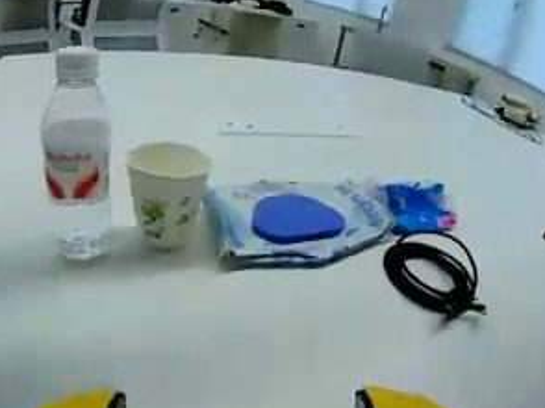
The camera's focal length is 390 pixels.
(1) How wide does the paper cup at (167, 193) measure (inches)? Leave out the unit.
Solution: 2.4
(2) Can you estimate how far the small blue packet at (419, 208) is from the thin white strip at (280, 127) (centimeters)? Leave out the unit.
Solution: 28.9
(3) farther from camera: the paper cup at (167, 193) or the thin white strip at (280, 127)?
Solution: thin white strip
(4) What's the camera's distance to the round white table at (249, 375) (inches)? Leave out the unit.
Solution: 10.2
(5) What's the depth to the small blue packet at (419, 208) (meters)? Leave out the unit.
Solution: 0.495
